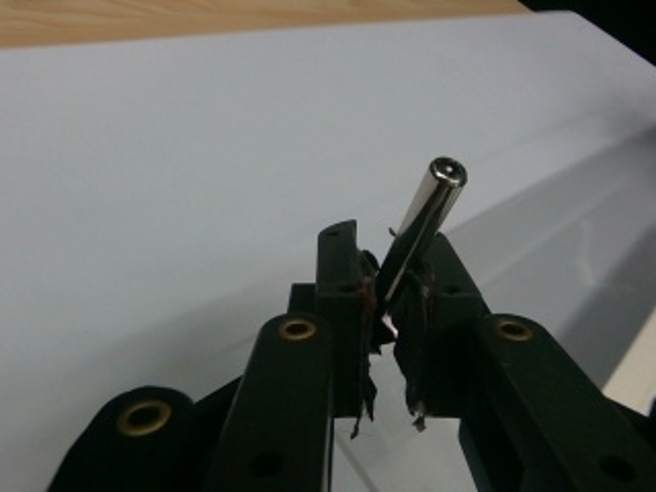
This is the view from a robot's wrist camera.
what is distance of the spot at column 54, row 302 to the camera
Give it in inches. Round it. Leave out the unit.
6

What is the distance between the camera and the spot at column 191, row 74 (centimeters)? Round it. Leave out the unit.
24

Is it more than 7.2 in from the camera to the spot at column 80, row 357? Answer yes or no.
no

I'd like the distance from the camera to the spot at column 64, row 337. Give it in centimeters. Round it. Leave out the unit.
14

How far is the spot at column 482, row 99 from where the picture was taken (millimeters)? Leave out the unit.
295

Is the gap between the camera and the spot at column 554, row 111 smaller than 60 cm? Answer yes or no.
yes

